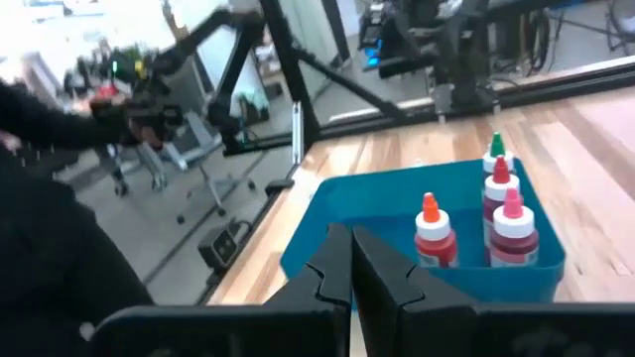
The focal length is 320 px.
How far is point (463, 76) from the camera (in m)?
0.666
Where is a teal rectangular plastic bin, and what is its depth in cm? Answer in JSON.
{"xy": [371, 199], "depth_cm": 46.5}
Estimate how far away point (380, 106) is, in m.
0.750
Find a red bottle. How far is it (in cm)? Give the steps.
Position in the image: (514, 237)
Endpoints: (514, 188), (514, 266)
Span in pixels = 266 - 188 = 78 px
Actual span ~ 6.5 cm
Depth = focal length * actual span / span in pixels = 320 * 6.5 / 78 = 26.7 cm
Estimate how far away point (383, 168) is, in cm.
60.1
